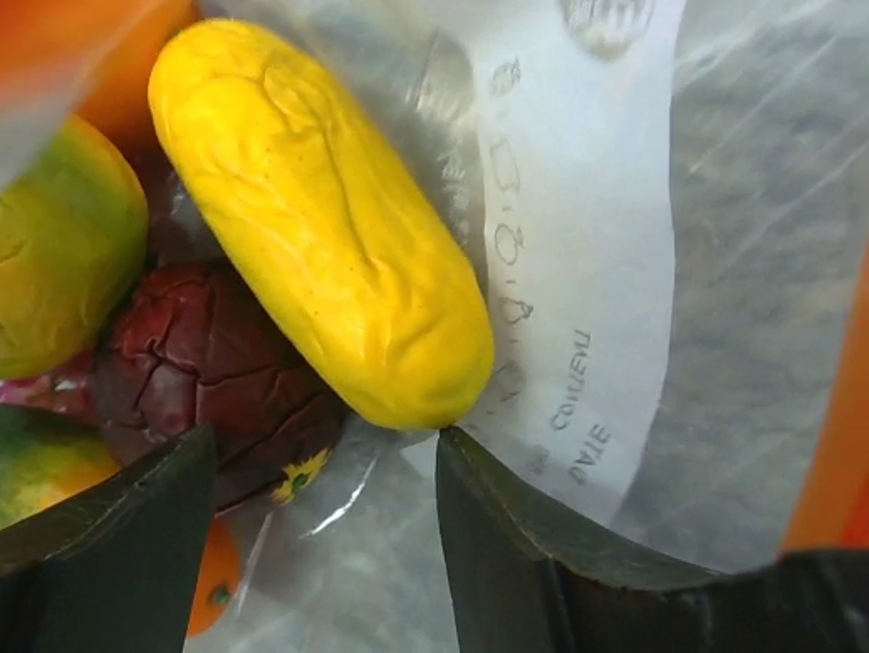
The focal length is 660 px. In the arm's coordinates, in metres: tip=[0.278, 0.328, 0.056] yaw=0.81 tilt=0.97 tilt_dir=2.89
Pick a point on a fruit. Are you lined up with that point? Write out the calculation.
Fruit: pixel (17, 296)
Spot straight below the gripper: (416, 418)
Error right in the image ≈ -0.062 m
Error up in the image ≈ 0.033 m
Image right, in the arm's axes = (cos(yaw), sin(yaw)) = (cos(0.81), sin(0.81)) = (0.689, 0.724)
Image up, in the arm's axes = (-sin(yaw), cos(yaw)) = (-0.724, 0.689)
Move = error right × image right + error up × image up = -0.062 × (0.689, 0.724) + 0.033 × (-0.724, 0.689) = (-0.067, -0.022) m
New position = tip + move = (0.278, 0.328) + (-0.067, -0.022) = (0.211, 0.306) m
Distance to move = √((-0.067)² + (-0.022)²) = 0.071 m
Lined up (within 0.02 m)? 0.071 ≥ 0.02, so no
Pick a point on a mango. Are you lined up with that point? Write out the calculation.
Mango: pixel (316, 208)
Spot straight below the gripper: (416, 418)
Error right in the image ≈ 0.005 m (measured in the arm's xy plane; from this camera angle, the point appears left of the landing spot)
Error up in the image ≈ 0.051 m
Image right, in the arm's axes = (cos(yaw), sin(yaw)) = (cos(0.81), sin(0.81)) = (0.689, 0.724)
Image up, in the arm's axes = (-sin(yaw), cos(yaw)) = (-0.724, 0.689)
Move = error right × image right + error up × image up = 0.005 × (0.689, 0.724) + 0.051 × (-0.724, 0.689) = (-0.033, 0.039) m
New position = tip + move = (0.278, 0.328) + (-0.033, 0.039) = (0.245, 0.367) m
Distance to move = √((-0.033)² + 0.039²) = 0.051 m
Lined up (within 0.02 m)? 0.051 ≥ 0.02, so no
